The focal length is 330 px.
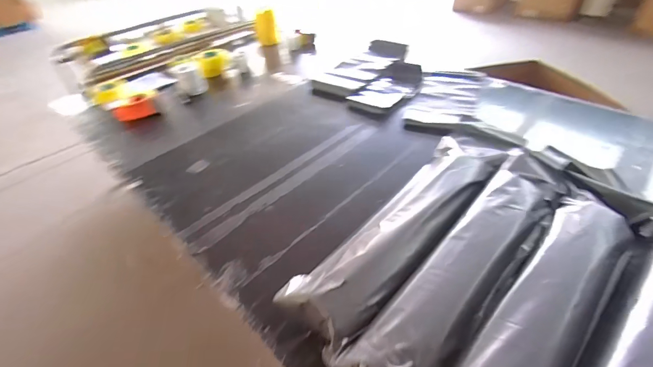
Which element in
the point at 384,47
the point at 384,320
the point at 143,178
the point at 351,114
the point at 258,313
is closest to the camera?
the point at 384,320

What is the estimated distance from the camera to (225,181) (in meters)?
0.951

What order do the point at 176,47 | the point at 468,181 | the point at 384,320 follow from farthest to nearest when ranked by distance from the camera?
the point at 176,47 > the point at 468,181 > the point at 384,320

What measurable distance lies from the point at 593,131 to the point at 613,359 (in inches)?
33.95

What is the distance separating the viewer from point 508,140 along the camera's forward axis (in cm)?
98.3

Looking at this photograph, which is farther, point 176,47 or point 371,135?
point 176,47

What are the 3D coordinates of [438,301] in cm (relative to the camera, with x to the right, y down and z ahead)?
(17.2, 18.2, 50.9)

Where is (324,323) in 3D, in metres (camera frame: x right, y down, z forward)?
(-0.004, 0.216, 0.510)

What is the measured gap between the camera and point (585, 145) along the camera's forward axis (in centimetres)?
103.1

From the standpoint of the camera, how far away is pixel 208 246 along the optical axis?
0.742m

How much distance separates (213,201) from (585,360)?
0.822 metres

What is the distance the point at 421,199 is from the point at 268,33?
5.218 ft

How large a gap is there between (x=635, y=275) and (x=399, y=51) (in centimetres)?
126.1

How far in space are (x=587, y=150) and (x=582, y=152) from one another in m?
0.024

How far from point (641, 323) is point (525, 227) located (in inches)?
8.47

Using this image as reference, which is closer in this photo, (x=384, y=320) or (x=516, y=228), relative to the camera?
(x=384, y=320)

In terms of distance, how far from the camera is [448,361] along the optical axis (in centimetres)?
48.3

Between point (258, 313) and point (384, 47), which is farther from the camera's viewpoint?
point (384, 47)

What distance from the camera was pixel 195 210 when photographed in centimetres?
86.4

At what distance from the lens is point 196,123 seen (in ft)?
4.562

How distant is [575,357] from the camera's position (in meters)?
0.466

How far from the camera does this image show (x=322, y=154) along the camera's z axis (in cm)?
98.4

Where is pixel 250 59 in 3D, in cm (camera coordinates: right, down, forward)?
(-45.1, -73.6, 196.3)
